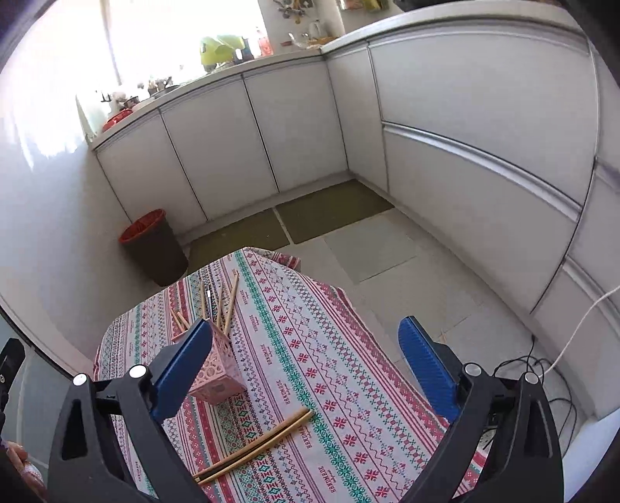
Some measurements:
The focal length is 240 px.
Is it the spot at <149, 379> or the spot at <326, 370> that's closer to the camera? -> the spot at <149, 379>
the spot at <338, 76> further from lens than the spot at <254, 56> -> no
How far does the spot at <287, 163> lie from the point of view of this shot? I need it in centimetres. -> about 114.6cm
